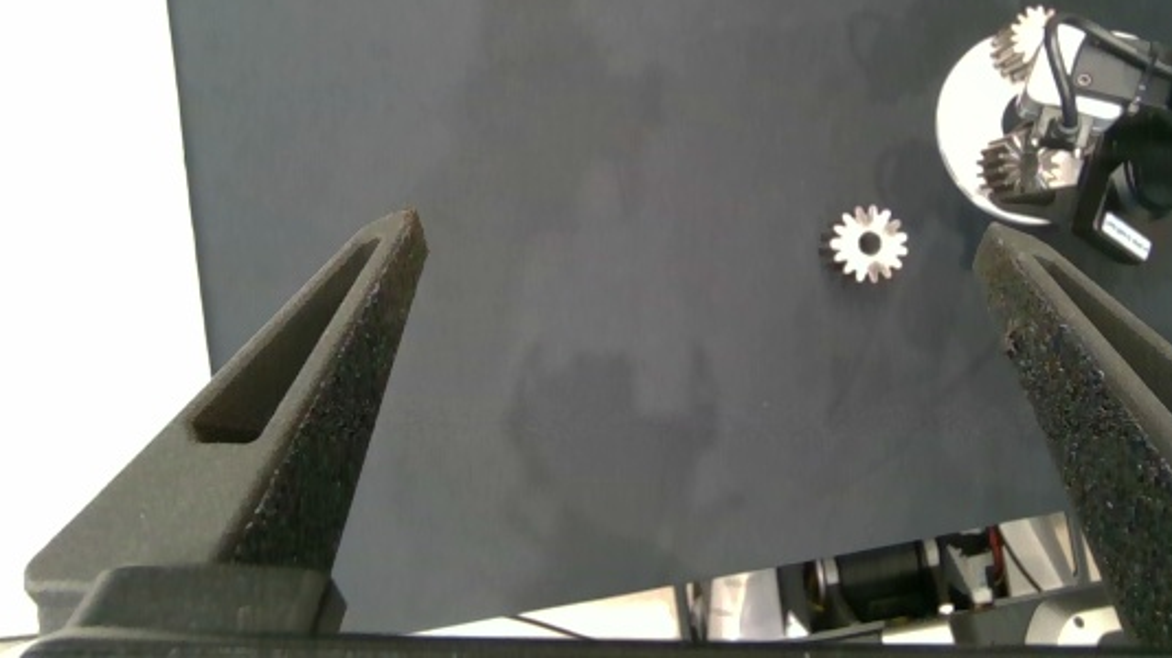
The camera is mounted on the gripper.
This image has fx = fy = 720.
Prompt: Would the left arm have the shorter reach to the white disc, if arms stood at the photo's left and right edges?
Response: no

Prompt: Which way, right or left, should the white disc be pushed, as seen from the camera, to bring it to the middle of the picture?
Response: left

